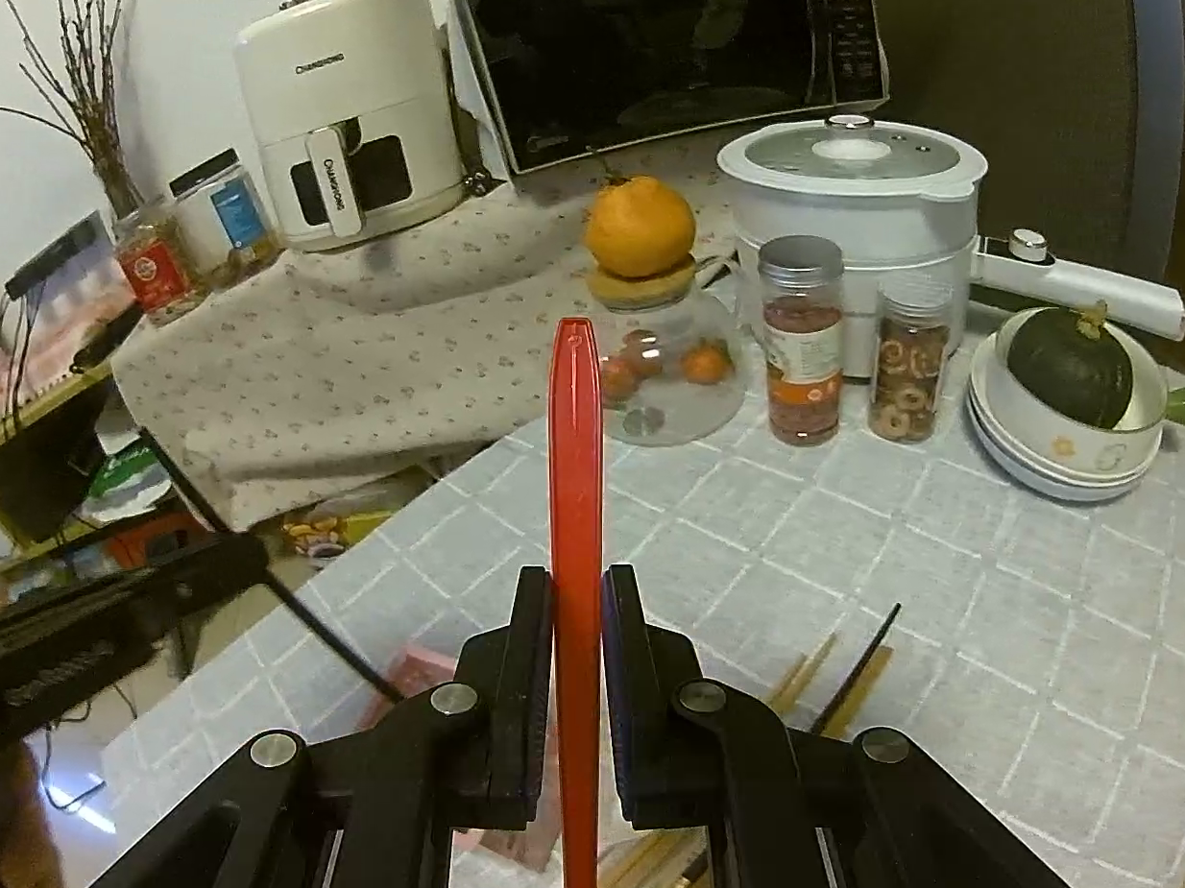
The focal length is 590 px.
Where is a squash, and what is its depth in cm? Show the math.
Position in the image: (642, 224)
Edge pixels: (585, 242), (692, 213)
Size in the image = √((692 - 585)² + (242 - 213)²) = 111 px
Physical size ≈ 7.9 cm
Distance from the camera = focal length · physical size / size in the image = 590 · 7.9 / 111 = 42.0 cm
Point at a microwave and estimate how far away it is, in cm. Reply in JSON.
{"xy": [611, 29], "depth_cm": 46.9}
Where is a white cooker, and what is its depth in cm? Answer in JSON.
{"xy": [882, 189], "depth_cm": 34.1}
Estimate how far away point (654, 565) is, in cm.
37.9
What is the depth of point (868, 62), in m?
0.518
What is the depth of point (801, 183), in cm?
37.1
